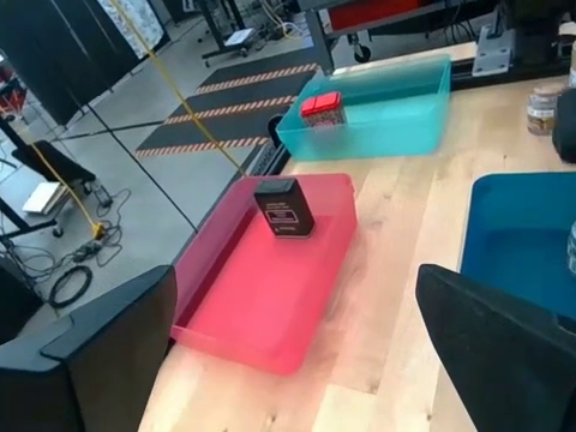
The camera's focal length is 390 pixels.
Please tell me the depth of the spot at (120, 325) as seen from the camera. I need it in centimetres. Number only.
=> 7.5
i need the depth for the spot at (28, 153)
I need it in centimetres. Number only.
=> 279.8
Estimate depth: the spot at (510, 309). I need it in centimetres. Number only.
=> 8.0
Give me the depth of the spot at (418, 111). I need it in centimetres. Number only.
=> 67.4
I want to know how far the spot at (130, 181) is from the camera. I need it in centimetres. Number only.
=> 305.1
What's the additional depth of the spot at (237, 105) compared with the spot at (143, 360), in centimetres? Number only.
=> 326.8
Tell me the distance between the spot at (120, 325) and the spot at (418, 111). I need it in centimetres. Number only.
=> 68.0
